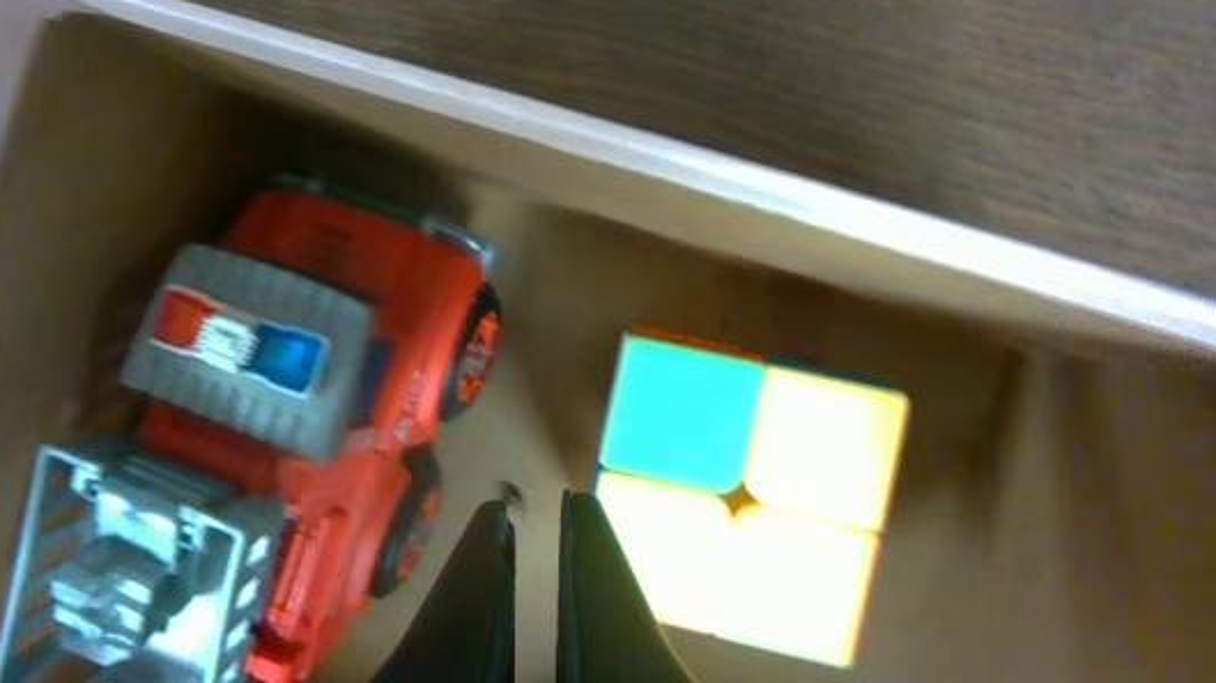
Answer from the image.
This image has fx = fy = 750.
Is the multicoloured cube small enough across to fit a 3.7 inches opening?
yes

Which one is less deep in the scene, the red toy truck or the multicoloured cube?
red toy truck

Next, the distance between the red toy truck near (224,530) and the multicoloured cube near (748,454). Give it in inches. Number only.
3.6

